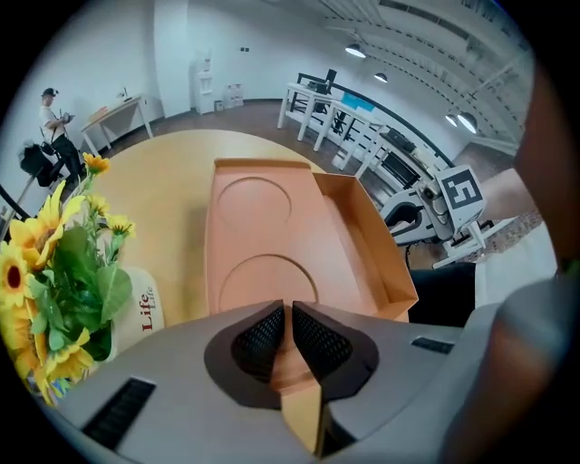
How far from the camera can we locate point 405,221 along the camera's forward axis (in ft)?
0.690

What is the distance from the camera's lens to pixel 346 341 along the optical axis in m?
0.048

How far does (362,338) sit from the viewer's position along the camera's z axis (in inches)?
1.85

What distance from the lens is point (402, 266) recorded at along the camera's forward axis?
0.583 feet

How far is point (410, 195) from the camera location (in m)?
0.191

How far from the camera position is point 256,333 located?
0.220 ft

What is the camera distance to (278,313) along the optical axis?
9.3cm

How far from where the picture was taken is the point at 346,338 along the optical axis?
4.9 centimetres

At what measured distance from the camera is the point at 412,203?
18.6cm
